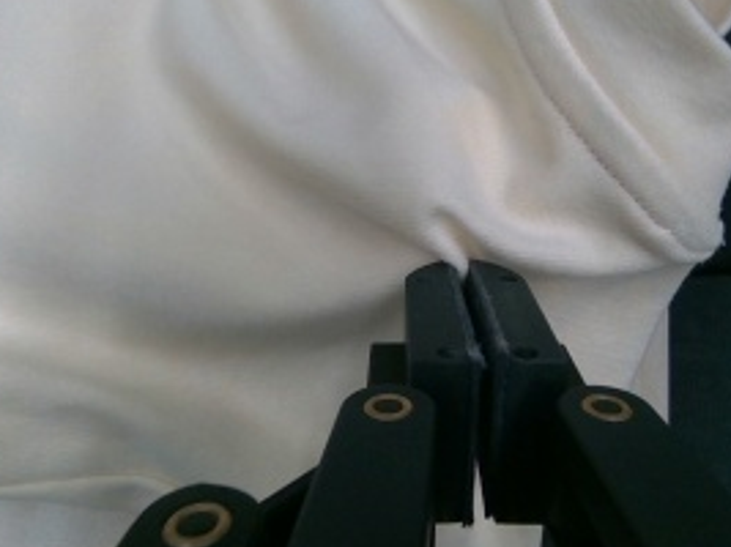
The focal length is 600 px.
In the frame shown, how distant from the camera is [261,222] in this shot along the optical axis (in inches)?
5.48

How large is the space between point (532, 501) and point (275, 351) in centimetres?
8.0

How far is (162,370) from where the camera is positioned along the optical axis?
0.475 ft

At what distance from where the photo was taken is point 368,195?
13.2cm

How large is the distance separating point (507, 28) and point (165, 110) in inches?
3.16

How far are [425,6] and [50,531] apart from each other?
146mm

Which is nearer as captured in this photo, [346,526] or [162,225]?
[346,526]

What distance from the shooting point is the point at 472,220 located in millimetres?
127

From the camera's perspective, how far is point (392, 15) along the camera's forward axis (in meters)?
0.13

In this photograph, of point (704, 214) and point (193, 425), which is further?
point (193, 425)

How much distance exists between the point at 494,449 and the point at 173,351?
89 millimetres

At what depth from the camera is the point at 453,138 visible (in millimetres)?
129

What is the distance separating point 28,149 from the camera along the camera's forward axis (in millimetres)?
141

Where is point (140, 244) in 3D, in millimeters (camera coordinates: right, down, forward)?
(-50, -7, 138)

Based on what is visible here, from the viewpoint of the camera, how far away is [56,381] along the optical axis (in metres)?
0.14

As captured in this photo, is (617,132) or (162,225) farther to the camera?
(162,225)

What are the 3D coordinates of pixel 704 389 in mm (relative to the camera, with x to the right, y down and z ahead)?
(164, 56, 274)
